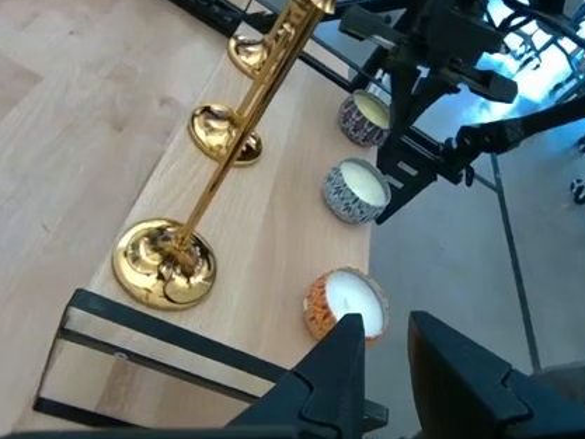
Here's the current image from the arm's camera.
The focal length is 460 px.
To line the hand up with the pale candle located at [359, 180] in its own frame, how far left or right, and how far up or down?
right: 0.007 metres and down: 0.030 metres
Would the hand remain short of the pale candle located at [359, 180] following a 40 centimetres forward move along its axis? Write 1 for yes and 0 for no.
0
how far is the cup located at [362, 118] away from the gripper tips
0.421 metres
